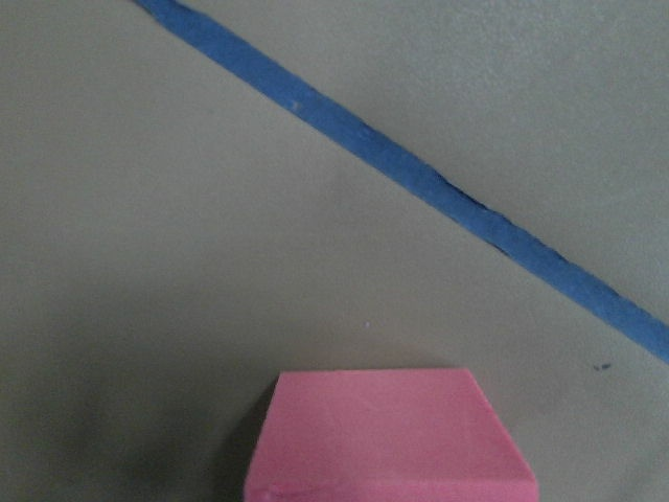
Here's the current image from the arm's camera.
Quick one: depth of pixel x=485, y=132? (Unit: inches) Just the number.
5.9
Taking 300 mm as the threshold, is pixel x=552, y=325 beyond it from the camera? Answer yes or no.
No.
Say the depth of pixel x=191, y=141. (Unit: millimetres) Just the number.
150
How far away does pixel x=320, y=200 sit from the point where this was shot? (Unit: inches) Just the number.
6.0
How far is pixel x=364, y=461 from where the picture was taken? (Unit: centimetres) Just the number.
11.0
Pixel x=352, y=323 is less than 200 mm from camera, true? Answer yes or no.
Yes.
